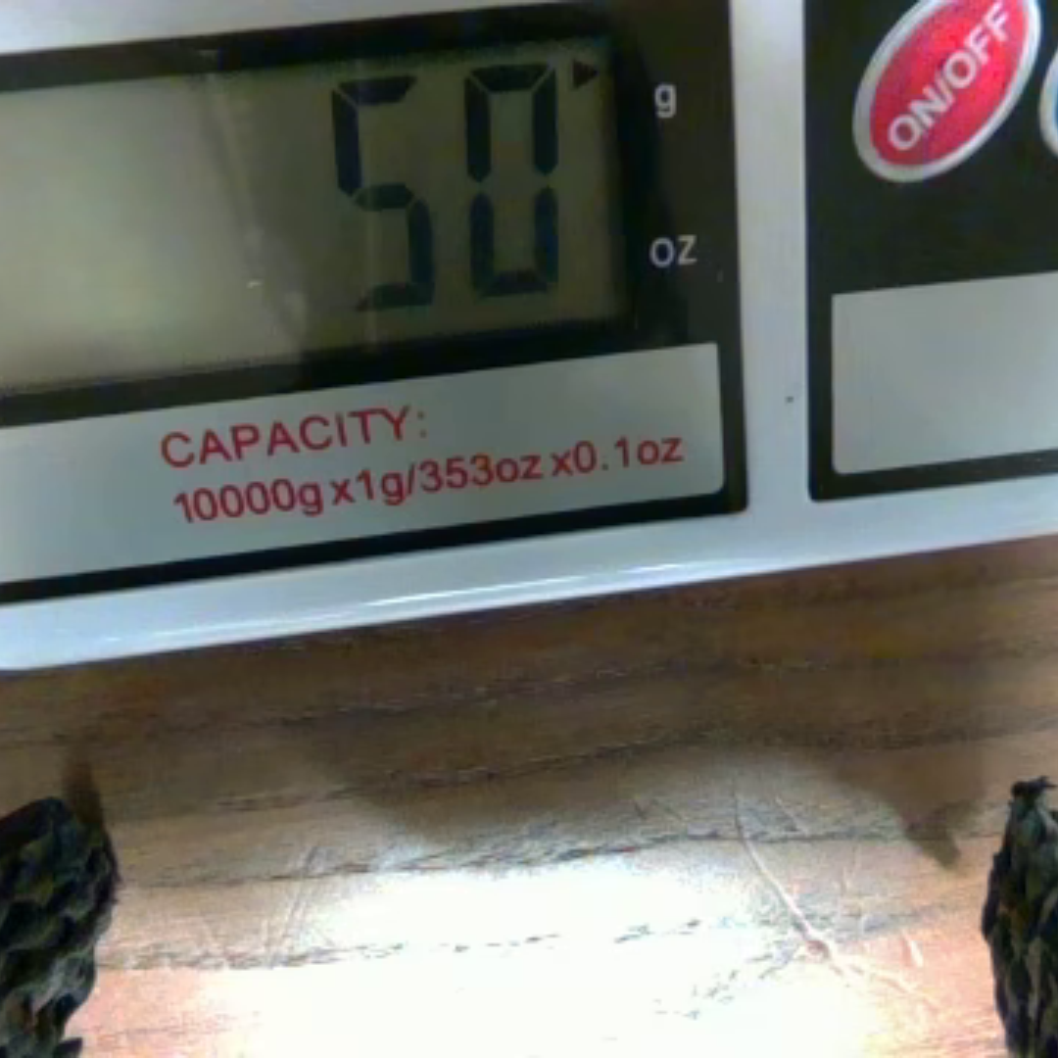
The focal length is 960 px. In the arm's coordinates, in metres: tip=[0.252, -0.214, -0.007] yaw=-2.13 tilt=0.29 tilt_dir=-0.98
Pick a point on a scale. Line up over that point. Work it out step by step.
Scale: pixel (342, 545)
Spot straight below the gripper: (536, 831)
Error right in the picture ≈ -0.017 m
Error up in the picture ≈ 0.035 m
Picture right, in the arm's axes = (cos(yaw), sin(yaw)) = (cos(-2.13), sin(-2.13)) = (-0.531, -0.848)
Picture up, in the arm's axes = (-sin(yaw), cos(yaw)) = (0.848, -0.531)
Move = error right × picture right + error up × picture up = -0.017 × (-0.531, -0.848) + 0.035 × (0.848, -0.531) = (0.039, -0.004) m
New position = tip + move = (0.252, -0.214) + (0.039, -0.004) = (0.291, -0.218) m
Distance to move = √(0.039² + (-0.004)²) = 0.039 m
Lined up before the move (within 0.02 m)? 0.039 ≥ 0.02, so no
